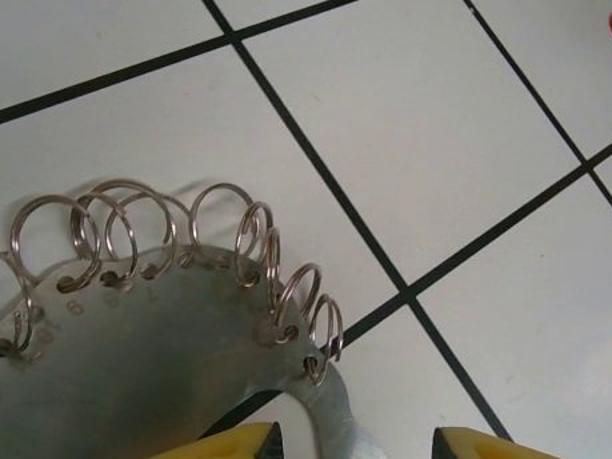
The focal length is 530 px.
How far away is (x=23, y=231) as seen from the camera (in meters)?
0.139

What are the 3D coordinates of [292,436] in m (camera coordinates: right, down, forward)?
(-0.003, 0.055, 0.137)

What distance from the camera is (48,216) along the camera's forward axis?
142 millimetres

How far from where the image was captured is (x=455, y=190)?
17.9cm

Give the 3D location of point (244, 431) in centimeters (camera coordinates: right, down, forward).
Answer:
(-1.0, 3.3, 8.5)

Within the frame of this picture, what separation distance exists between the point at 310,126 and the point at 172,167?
4.6 cm

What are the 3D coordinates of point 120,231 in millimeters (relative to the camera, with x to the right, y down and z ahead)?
(-49, 1, 145)

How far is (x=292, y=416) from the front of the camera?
13.8 cm

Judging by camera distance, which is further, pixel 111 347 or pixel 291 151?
pixel 291 151

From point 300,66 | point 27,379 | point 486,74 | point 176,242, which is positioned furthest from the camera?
point 486,74

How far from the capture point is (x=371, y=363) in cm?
15.0

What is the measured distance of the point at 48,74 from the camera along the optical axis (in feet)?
0.512

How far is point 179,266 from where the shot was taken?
0.477ft

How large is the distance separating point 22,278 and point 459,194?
5.23 inches

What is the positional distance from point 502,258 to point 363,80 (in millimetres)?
78

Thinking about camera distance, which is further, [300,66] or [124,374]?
[300,66]

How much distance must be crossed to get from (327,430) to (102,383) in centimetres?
5.8

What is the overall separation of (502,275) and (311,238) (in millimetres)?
67

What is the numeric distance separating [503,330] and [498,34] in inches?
4.83

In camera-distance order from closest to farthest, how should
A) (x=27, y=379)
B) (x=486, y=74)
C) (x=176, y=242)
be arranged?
(x=27, y=379) → (x=176, y=242) → (x=486, y=74)

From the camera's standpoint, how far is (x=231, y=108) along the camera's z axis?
0.167 m

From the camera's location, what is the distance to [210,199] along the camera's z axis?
0.509 feet

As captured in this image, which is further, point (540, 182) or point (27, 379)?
point (540, 182)
